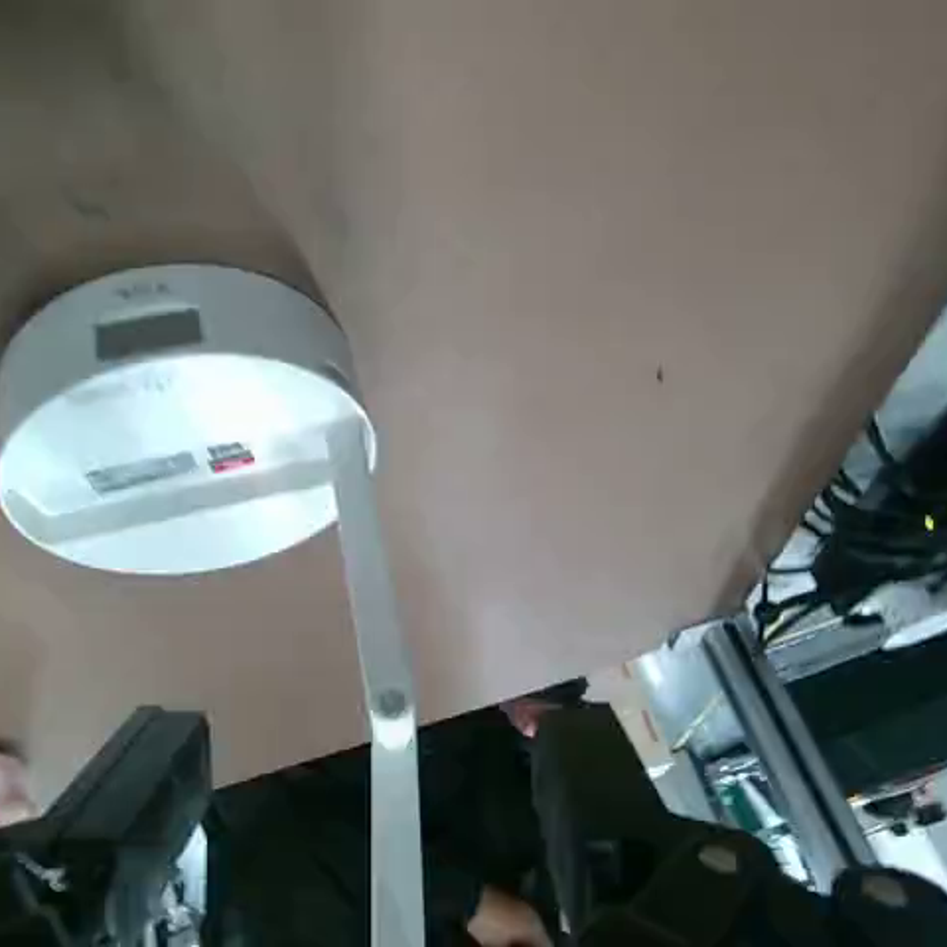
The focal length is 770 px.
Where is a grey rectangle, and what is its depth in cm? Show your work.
Position in the image: (164, 330)
Edge pixels: (97, 344), (200, 325)
Size in pixels = sqrt((200 - 97)^2 + (344 - 325)^2) = 105 px
Real size ≈ 2.7 cm
Depth = focal length * real size / size in pixels = 770 * 2.7 / 105 = 19.8 cm
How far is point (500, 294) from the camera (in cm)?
26.5
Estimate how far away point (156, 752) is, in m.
0.119
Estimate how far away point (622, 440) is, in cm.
37.2
